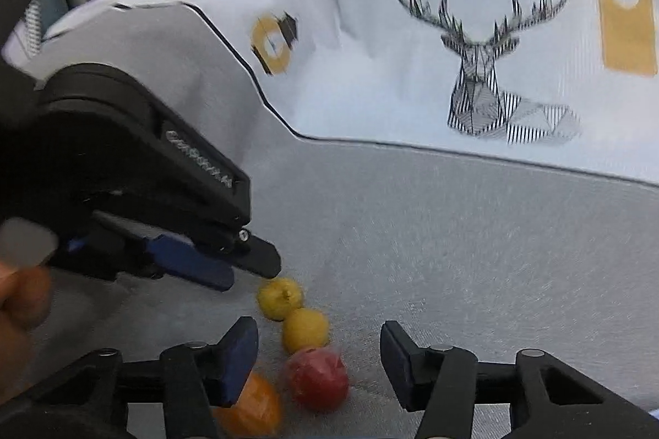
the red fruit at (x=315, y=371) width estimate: 2.9 centimeters
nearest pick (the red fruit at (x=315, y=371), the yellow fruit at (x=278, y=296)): The red fruit
